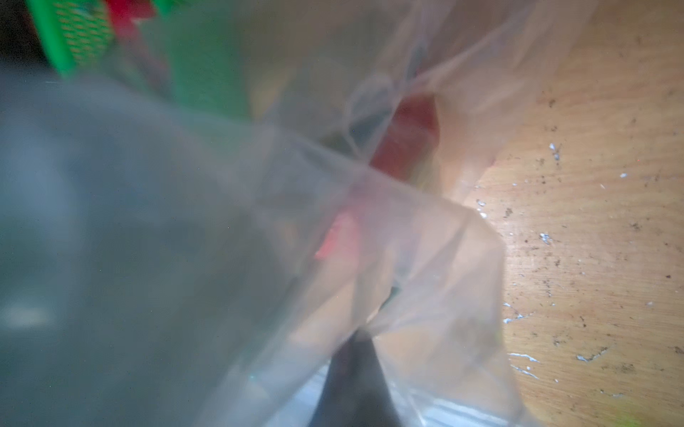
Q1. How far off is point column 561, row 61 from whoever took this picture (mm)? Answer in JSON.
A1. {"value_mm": 156}

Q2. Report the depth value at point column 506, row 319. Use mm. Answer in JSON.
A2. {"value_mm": 227}

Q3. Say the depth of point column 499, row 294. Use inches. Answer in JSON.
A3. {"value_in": 8.8}

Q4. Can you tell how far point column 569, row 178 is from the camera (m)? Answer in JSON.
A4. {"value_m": 0.174}

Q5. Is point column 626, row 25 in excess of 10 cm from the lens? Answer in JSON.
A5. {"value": true}

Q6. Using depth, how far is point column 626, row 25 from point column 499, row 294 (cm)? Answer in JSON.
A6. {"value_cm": 19.4}

